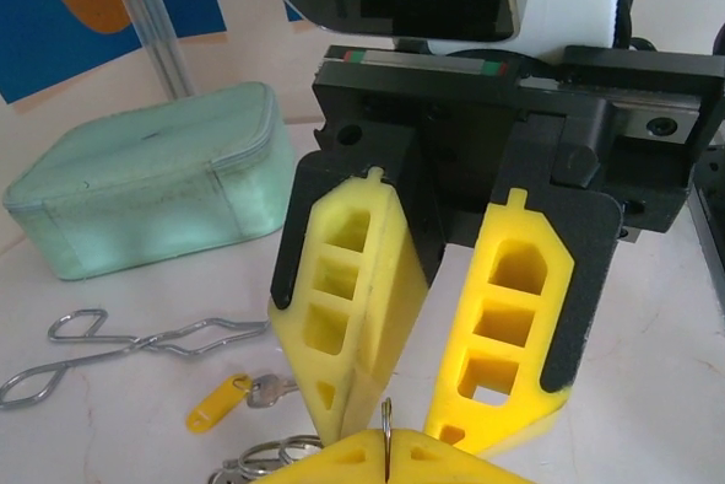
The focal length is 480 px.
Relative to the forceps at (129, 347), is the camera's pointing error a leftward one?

No.

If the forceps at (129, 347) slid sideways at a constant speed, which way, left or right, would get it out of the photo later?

Right.

